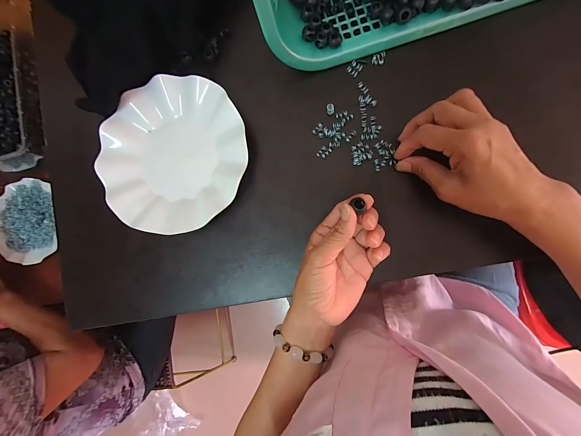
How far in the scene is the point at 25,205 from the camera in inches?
22.47

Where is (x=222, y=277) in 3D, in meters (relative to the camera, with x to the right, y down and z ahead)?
(-0.082, 0.072, 0.328)

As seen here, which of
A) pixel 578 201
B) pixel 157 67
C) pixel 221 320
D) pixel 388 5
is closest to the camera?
pixel 578 201

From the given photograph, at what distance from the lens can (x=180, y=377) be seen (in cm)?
78.9

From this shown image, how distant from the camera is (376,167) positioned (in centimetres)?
30.8

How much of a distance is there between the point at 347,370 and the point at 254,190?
0.20 m

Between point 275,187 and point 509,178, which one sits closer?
point 509,178

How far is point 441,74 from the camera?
29.7 cm

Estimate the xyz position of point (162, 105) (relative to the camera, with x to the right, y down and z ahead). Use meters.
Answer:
(-0.160, -0.140, 0.340)

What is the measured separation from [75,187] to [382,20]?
16.22 inches

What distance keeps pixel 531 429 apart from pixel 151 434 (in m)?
1.26

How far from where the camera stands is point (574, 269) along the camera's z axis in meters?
0.24

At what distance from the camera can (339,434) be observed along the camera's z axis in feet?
0.57

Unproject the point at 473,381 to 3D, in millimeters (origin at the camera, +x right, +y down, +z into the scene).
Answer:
(115, 103, 173)

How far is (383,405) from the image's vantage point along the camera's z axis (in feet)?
0.58

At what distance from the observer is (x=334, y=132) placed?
314mm

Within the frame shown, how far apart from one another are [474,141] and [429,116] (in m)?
0.06

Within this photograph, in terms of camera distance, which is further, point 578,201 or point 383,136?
point 383,136

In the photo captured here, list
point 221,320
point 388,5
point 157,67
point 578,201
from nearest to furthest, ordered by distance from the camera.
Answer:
point 578,201
point 388,5
point 157,67
point 221,320

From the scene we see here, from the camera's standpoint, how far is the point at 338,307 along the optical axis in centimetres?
27.1

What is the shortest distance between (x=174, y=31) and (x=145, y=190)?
0.19 metres

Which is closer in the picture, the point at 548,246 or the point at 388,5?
the point at 548,246

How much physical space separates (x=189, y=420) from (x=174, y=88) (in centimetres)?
115.5
